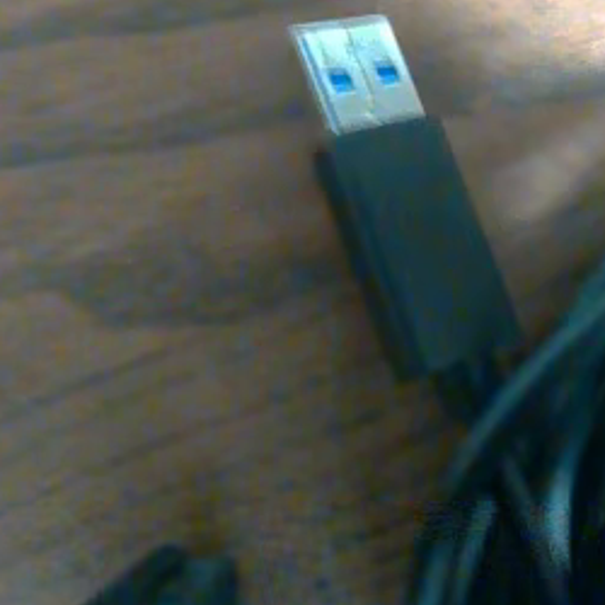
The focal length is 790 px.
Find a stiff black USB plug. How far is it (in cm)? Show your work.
Position in the image: (393, 209)
Edges: (327, 23), (477, 398)
Span in pixels = √((477 − 327)² + (398 − 23)²) = 404 px
True span ≈ 4.9 cm
Depth = focal length × true span / span in pixels = 790 × 4.9 / 404 = 9.6 cm
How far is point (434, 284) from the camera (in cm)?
8.9
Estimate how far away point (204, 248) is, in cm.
9.5
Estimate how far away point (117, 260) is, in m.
0.093
